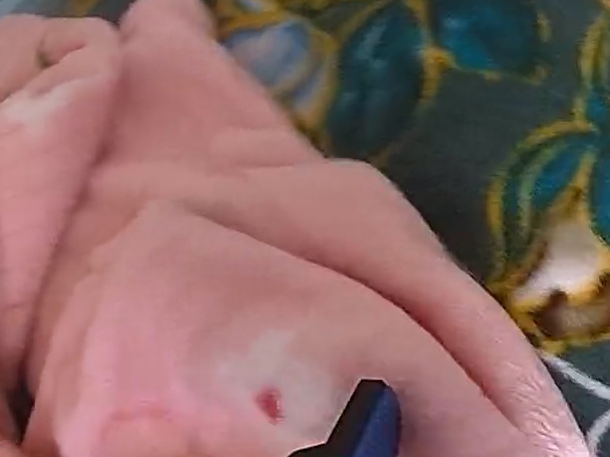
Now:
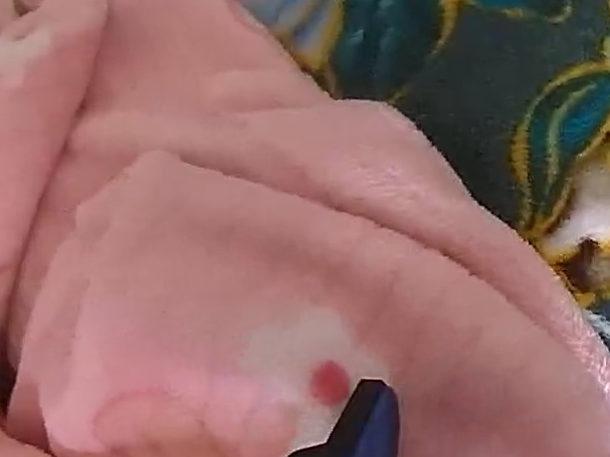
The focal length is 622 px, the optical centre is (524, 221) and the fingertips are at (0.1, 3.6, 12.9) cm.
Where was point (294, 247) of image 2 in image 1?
[284, 293]
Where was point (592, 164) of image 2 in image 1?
[562, 218]
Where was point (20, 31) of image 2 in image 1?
[43, 85]
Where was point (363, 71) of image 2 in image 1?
[353, 131]
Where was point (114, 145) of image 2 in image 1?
[126, 194]
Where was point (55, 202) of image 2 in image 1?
[72, 244]
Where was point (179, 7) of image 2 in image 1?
[186, 68]
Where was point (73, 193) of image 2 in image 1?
[89, 237]
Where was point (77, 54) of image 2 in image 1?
[95, 109]
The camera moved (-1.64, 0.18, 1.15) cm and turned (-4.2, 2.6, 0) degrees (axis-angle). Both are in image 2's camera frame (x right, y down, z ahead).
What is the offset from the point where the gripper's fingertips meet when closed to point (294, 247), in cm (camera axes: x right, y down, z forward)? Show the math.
Same point in image 1: (284, 293)
Lens distortion: too large to triangulate
Estimated depth ≈ 12.7 cm
Right of the camera ≈ -4.9 cm
Down from the camera ≈ 0.6 cm
Offset = (right, down, depth) - fingertips = (-4.9, 0.6, 12.7) - (0.1, 3.6, 12.9) = (-5.0, -3.0, -0.2) cm
Would closing now pinch that exact spot? no
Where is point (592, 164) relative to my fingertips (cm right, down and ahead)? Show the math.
Same point in image 1: (562, 218)
Lens distortion: small
With the camera's turn undone = (562, 218) rotated by (4.2, -2.6, 0) degrees = (534, 172)
Disparity in x = 534 - 592 = -58 px
Pixels from centre = 534 - 524 = 10 px
Depth = (focal length × move right - pixels from centre × move ahead) / disparity = (622 × (-1.64) - 10 × 1.15) / (-58) = (-1020.08 - 11.5) / (-58) = -1031.58 / (-58) = 17.8 cm
Right of the camera = (x - centre x) × depth / focal length = (592 - 524) × 17.8 / 622 = 1.9 cm
Down from the camera = (y - centre y) × depth / focal length = (164 - 221) × 17.8 / 622 = -1.6 cm
Offset = (right, down, depth) - fingertips = (1.9, -1.6, 17.8) - (0.1, 3.6, 12.9) = (1.8, -5.2, 4.9) cm
Would closing now pinch that exact spot? no
